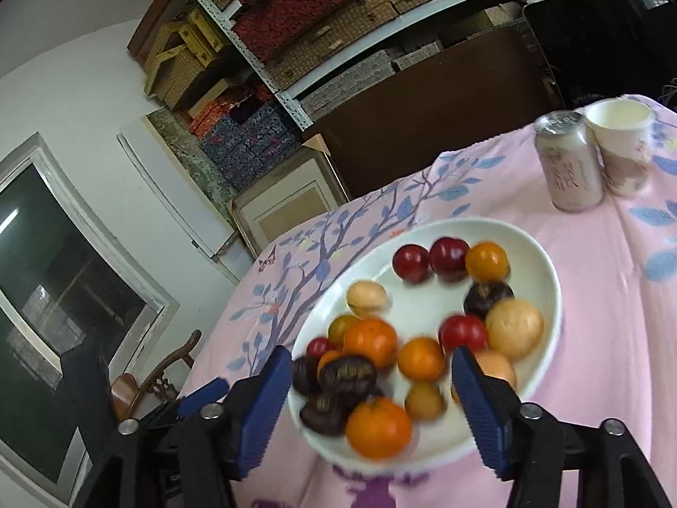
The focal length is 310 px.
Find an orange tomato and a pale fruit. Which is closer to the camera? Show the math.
Orange tomato: at (487, 260), depth ≈ 24.4 cm
Pale fruit: at (366, 295), depth ≈ 30.9 cm
Depths: 24.4 < 30.9
Closer: orange tomato
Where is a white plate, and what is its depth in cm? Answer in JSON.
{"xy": [545, 275], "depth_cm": 20.6}
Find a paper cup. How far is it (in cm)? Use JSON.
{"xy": [621, 151], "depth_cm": 19.5}
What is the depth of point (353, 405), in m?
0.213
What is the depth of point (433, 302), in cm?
29.2
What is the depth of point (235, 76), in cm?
126.7
